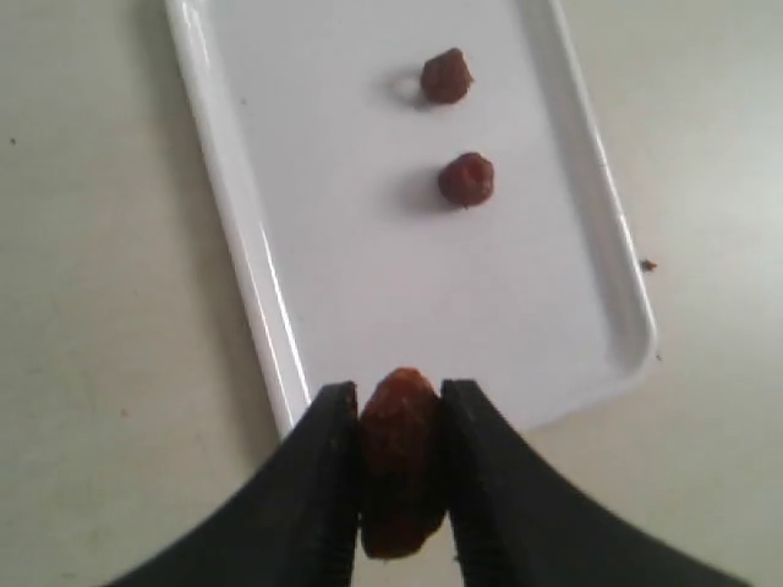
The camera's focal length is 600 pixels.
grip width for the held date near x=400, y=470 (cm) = 1.4
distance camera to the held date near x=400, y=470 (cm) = 10.2
